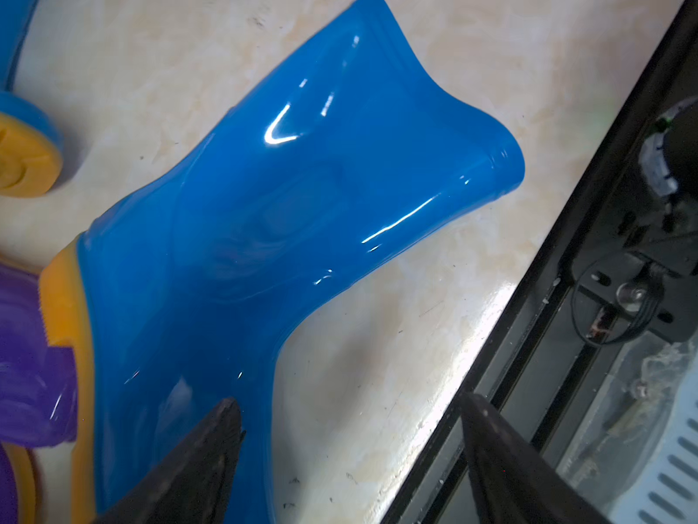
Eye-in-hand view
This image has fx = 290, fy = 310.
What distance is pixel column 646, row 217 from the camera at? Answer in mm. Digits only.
180
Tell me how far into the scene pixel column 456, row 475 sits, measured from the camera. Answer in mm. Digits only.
182
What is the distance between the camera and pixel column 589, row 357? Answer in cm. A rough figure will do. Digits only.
18
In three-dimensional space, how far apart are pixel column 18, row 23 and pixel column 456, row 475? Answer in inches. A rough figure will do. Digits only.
20
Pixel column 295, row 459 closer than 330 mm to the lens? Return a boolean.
true
